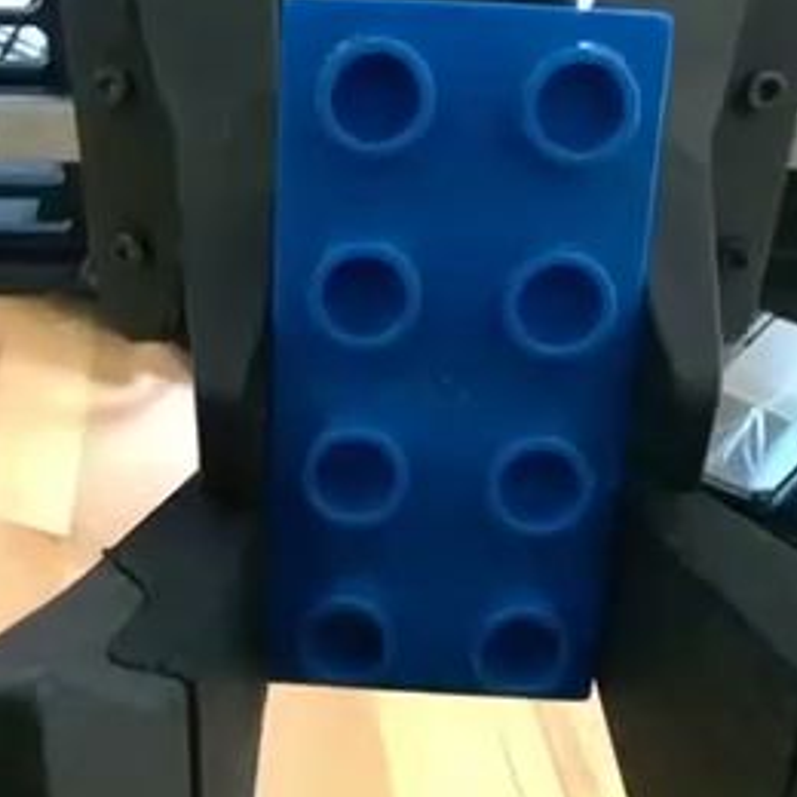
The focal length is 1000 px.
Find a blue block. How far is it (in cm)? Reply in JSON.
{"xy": [470, 111], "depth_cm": 8.6}
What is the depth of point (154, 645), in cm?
6.2
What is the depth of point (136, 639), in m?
0.062
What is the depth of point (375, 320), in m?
0.090
